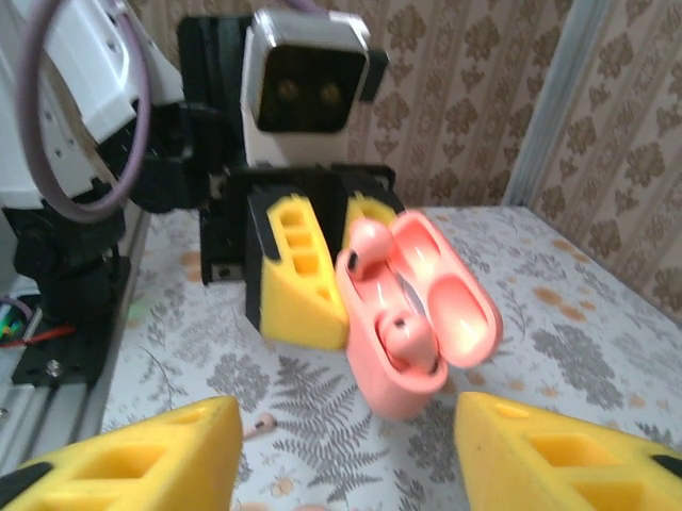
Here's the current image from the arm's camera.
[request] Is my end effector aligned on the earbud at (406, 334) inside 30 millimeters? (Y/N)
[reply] Y
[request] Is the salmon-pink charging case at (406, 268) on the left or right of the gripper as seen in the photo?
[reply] Right
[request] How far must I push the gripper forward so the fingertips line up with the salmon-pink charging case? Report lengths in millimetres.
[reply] About 64 millimeters
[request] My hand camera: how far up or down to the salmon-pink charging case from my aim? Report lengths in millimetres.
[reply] Up 4 millimeters
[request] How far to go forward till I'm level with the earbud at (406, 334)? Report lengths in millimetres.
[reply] About 30 millimeters
